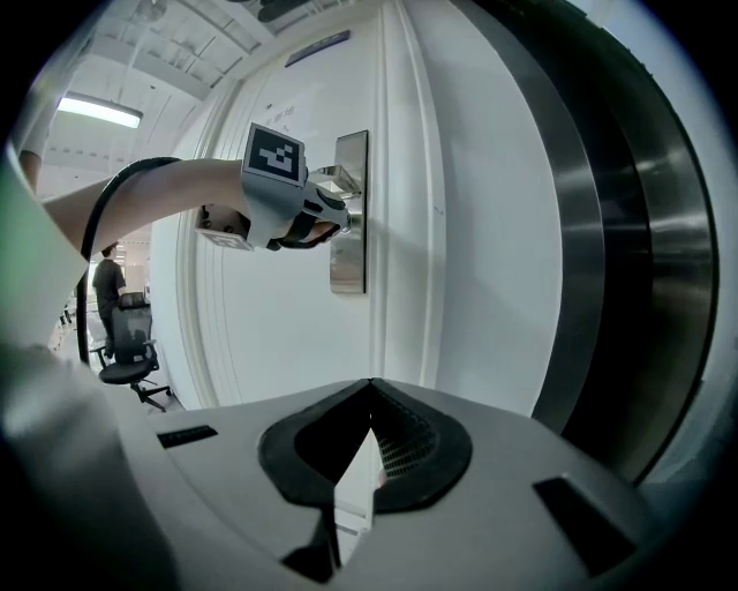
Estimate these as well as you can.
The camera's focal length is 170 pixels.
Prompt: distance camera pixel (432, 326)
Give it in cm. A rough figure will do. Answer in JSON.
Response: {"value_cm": 21}

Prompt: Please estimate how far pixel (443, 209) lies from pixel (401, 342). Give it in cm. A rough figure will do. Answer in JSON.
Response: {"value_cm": 18}

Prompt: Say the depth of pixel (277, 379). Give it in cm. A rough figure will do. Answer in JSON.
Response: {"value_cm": 41}

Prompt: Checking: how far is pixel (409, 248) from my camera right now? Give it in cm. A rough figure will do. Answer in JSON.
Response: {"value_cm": 23}

